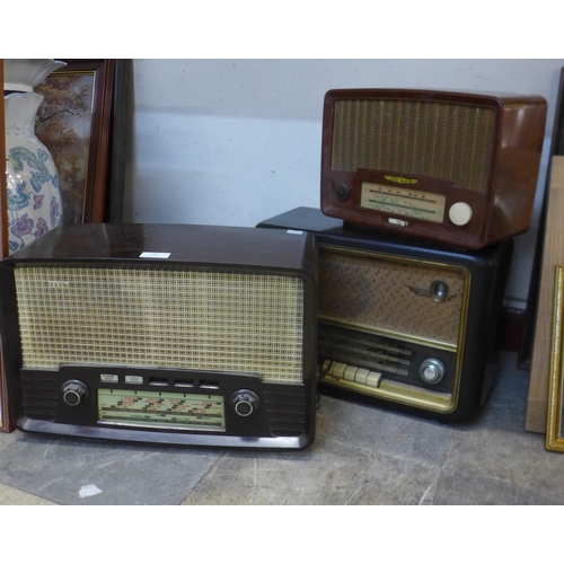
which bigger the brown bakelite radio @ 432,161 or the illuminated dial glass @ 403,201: The brown bakelite radio
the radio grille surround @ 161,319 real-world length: 1.6 ft
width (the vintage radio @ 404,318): 1.7 ft
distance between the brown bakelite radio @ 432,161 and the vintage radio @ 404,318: 1.0 ft
